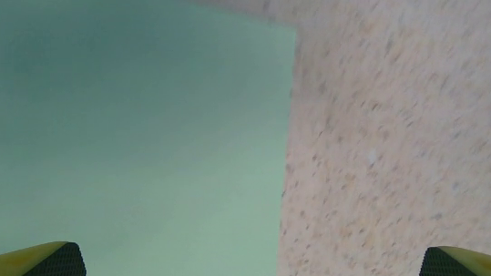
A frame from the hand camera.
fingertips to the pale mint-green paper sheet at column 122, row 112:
0.088 m
